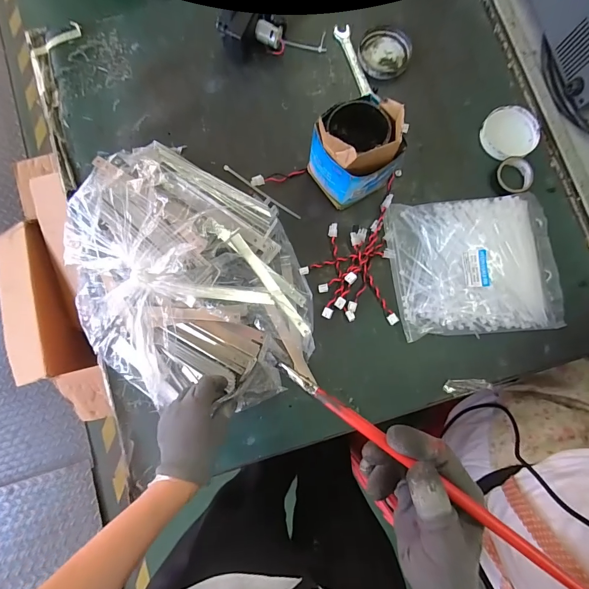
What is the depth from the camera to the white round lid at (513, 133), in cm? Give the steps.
Opposite edges: (478, 133), (540, 133)
Physical size parallel to the image plane ≈ 9.9 cm
Apparent size = 540 - 478 = 62 px
Focal length ≈ 360 px
Depth = focal length × physical size / apparent size = 360 × 9.9 / 62 = 57.5 cm
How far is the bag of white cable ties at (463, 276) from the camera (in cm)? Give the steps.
Opposite edges: (392, 276), (555, 260)
Physical size parallel to the image plane ≈ 24.5 cm
Apparent size = √((555 - 392)² + (276 - 260)²) = 164 px
Depth = focal length × physical size / apparent size = 360 × 24.5 / 164 = 53.8 cm
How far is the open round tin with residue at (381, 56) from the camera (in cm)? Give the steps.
Opposite edges: (357, 52), (412, 52)
Physical size parallel to the image plane ≈ 9.1 cm
Apparent size = 412 - 357 = 55 px
Depth = focal length × physical size / apparent size = 360 × 9.1 / 55 = 59.6 cm
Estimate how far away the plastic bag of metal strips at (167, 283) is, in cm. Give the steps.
Opposite edges: (159, 142), (159, 410)
Physical size parallel to the image plane ≈ 37.2 cm
Apparent size = 410 - 142 = 268 px
Depth = focal length × physical size / apparent size = 360 × 37.2 / 268 = 50.0 cm
